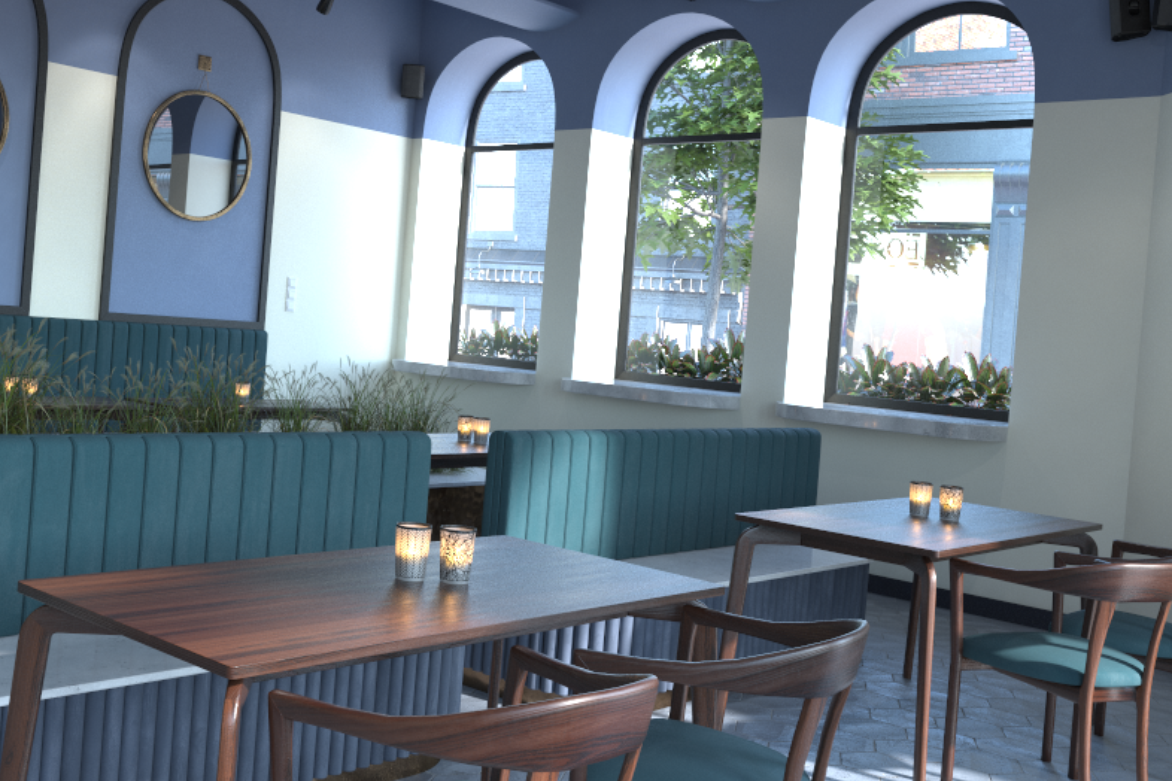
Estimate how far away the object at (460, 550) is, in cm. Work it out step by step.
Edges: (458, 524), (456, 584)
Real span: about 13.2 cm
Apparent span = sqrt((458 - 456)^2 + (584 - 524)^2) = 60 px
Focal length: about 1320 px
Distance from the camera = focal length * real span / apparent span = 1320 * 13.2 / 60 = 290.4 cm
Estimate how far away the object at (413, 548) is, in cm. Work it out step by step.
Edges: (414, 522), (409, 582)
Real span: about 13.1 cm
Apparent span = sqrt((414 - 409)^2 + (582 - 522)^2) = 60 px
Distance from the camera = focal length * real span / apparent span = 1320 * 13.1 / 60 = 288.2 cm
